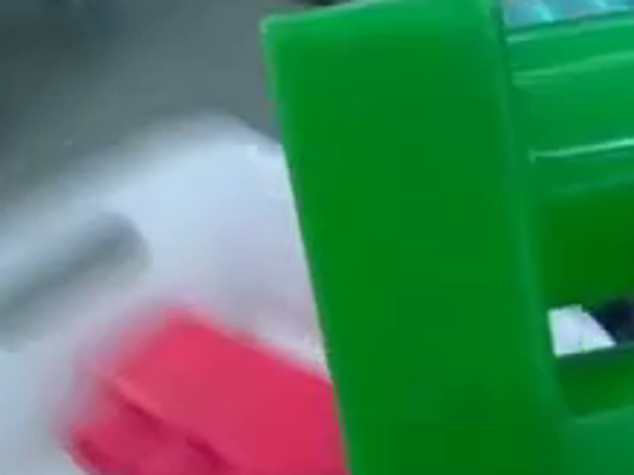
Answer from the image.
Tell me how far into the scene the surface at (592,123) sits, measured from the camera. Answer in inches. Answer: 3.1
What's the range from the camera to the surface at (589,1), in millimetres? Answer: 320
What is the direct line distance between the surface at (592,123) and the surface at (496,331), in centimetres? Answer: 2.0
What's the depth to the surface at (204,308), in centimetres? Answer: 33.6
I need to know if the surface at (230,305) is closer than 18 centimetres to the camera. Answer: No
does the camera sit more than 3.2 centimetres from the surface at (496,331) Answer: Yes
